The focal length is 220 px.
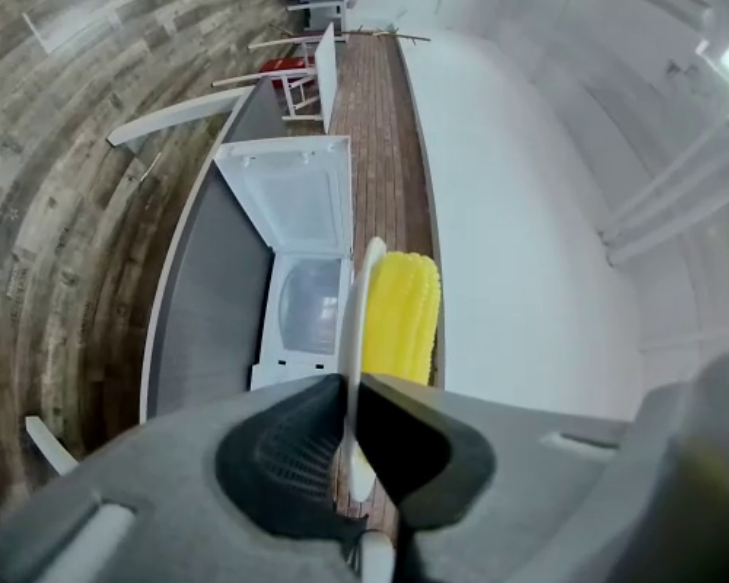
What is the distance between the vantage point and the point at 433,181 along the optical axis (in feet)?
3.73

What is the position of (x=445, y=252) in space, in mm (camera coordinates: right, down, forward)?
(398, -185, 1036)

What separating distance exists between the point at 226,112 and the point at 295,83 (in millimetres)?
968

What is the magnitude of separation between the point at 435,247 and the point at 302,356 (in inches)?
33.63

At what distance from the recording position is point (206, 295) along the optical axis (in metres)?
0.34

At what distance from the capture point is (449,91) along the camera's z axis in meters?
1.41

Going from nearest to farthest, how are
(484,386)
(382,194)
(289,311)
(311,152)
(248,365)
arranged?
(311,152), (248,365), (289,311), (484,386), (382,194)

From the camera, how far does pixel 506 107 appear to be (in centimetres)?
140.9

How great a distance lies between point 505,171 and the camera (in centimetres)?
119.4

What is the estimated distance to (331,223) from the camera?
0.49 meters

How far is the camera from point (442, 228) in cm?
106.7

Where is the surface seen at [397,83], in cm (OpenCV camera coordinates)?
(35.2, -198.4, 158.1)

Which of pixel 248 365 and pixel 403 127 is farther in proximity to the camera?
pixel 403 127

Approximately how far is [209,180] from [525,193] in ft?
5.34

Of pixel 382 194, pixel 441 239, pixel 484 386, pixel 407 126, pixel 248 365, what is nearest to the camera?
pixel 248 365

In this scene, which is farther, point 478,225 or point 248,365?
point 478,225

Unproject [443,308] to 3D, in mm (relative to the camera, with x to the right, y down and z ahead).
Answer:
(360, 79, 975)

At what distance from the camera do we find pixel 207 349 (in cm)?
35.5

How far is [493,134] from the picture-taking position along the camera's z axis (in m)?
1.28

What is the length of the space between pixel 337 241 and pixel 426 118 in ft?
4.66

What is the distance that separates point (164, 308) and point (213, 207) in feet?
0.65

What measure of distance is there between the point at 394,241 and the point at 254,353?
2.960ft

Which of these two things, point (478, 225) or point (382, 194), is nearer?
point (478, 225)
